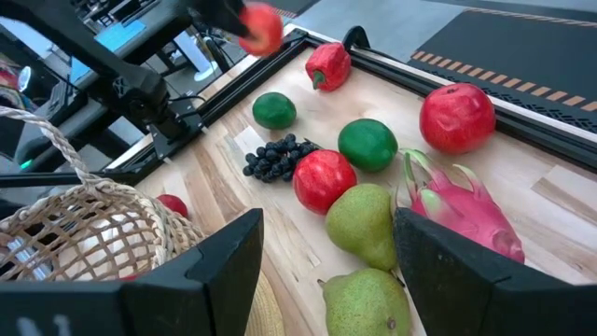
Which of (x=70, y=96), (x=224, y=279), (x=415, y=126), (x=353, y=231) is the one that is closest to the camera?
(x=224, y=279)

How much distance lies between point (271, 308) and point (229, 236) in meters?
0.32

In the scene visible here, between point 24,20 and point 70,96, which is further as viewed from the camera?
point 70,96

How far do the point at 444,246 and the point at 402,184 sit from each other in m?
0.33

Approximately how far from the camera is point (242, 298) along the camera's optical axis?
0.262 ft

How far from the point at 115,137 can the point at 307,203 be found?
3.268 feet

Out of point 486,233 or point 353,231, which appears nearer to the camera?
point 486,233

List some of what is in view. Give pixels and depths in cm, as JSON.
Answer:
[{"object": "red pepper-shaped fruit", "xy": [327, 64], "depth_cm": 53.0}]

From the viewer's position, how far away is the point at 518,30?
1642 mm

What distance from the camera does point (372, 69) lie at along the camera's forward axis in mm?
538

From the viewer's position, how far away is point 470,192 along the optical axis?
0.27 metres

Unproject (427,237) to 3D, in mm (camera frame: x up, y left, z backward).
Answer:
(-18, -34, -81)

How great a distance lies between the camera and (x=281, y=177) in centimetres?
49.0

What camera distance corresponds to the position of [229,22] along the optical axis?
0.41 metres

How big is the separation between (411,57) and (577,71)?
0.82 meters

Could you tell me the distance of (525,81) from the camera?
1405 mm

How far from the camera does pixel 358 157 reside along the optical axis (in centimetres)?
38.8

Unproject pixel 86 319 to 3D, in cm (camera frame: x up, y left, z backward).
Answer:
(-1.8, 2.6, -3.7)
